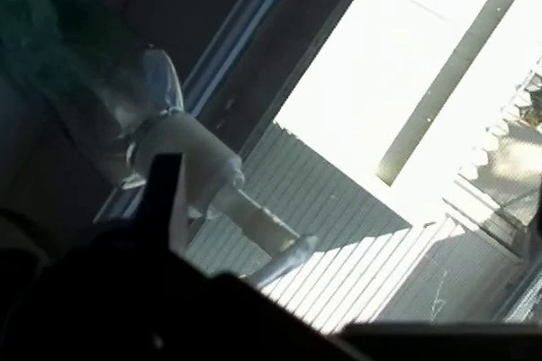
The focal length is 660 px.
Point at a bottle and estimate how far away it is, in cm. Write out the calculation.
Pixel: (62, 48)
Opposite edges: (78, 148), (168, 56)
Size in pixels = sqrt((168 - 78)^2 + (148 - 56)^2) = 129 px
Actual size ≈ 4.4 cm
Depth = focal length * actual size / size in pixels = 660 * 4.4 / 129 = 22.5 cm
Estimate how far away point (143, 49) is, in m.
0.230
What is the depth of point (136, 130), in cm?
22.0
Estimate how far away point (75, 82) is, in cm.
22.6
